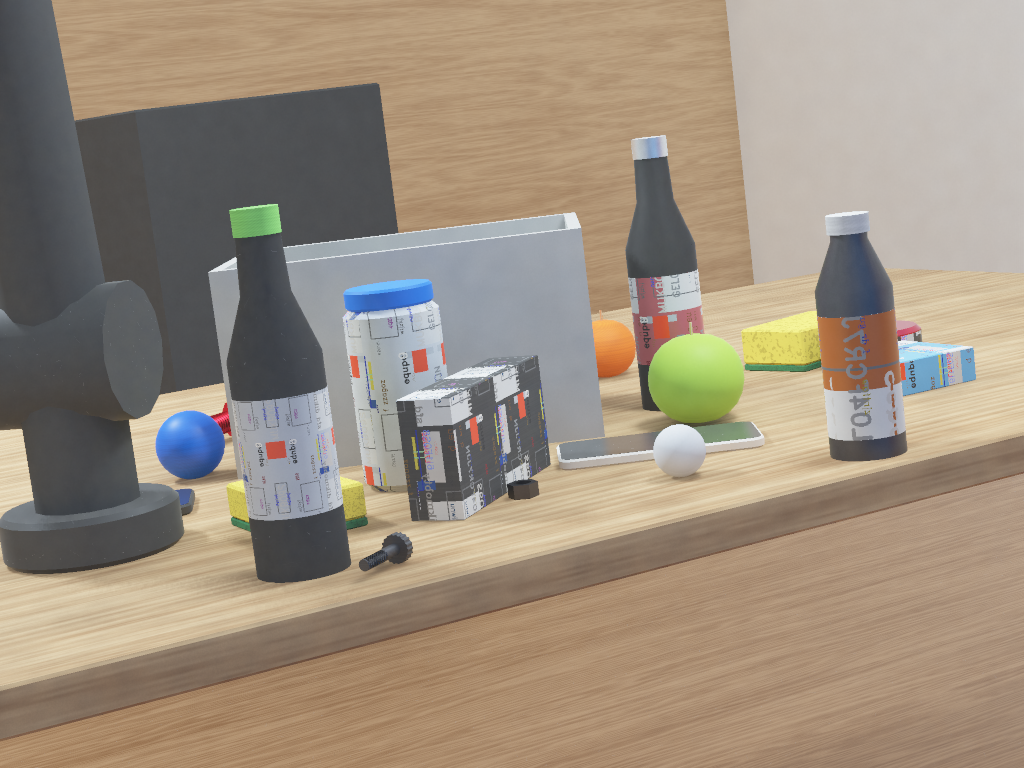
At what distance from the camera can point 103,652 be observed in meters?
1.058

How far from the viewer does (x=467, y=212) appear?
18.541 feet

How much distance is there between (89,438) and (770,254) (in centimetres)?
517.4

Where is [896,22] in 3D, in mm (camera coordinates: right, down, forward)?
(1163, -1093, 5696)

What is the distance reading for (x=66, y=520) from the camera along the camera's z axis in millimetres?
1266

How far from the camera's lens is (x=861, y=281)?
1297 millimetres

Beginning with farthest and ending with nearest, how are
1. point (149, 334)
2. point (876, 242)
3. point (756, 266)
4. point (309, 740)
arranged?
1. point (756, 266)
2. point (876, 242)
3. point (309, 740)
4. point (149, 334)

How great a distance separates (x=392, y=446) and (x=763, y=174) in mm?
5009

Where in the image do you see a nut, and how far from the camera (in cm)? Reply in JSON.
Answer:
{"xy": [523, 489], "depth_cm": 132.3}

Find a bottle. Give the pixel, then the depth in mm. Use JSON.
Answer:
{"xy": [659, 261], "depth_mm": 1585}

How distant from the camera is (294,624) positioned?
3.580ft

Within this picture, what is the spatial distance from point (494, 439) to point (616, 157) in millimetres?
4733

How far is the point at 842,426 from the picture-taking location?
1318mm

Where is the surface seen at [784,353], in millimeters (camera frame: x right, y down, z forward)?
(251, -28, 1732)

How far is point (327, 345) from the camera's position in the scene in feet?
4.965

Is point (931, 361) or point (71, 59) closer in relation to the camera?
point (931, 361)

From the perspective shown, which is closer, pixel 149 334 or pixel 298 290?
pixel 149 334

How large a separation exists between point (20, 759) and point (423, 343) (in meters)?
1.895

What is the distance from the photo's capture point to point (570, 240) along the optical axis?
1.499 m
